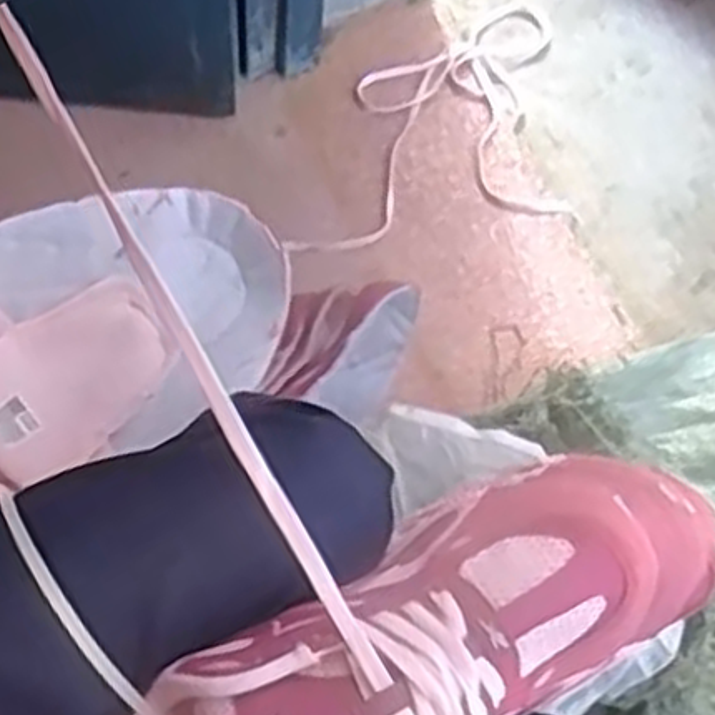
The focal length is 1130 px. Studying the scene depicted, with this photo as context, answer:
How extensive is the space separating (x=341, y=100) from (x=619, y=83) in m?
0.311

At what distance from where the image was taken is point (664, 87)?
4.037ft

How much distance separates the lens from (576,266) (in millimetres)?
1061

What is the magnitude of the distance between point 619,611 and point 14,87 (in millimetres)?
805

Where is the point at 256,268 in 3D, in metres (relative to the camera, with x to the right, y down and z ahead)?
(-0.061, -0.054, 0.684)

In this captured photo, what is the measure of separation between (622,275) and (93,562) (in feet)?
2.417

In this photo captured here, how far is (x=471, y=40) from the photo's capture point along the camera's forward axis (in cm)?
116.8

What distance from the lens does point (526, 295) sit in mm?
1031

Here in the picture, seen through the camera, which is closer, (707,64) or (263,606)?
(263,606)

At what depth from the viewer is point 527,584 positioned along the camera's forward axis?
47.4 cm

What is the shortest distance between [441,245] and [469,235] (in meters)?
0.030

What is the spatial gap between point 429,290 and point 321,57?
0.265 m

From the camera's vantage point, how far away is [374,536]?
1.700 feet

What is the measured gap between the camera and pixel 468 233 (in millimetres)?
1057

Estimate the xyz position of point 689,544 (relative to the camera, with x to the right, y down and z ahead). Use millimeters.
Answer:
(161, 92, 562)

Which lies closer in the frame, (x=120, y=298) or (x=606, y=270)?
(x=120, y=298)

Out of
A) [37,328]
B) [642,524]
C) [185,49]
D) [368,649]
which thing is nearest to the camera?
[368,649]

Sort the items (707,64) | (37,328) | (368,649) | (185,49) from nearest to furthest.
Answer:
(368,649) < (37,328) < (185,49) < (707,64)

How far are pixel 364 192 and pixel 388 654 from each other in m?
0.683

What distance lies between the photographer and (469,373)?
992 mm

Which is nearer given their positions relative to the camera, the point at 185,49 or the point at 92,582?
the point at 92,582

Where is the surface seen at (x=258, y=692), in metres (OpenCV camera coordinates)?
(-0.039, 0.131, 0.435)

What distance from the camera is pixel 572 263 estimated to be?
1.060m
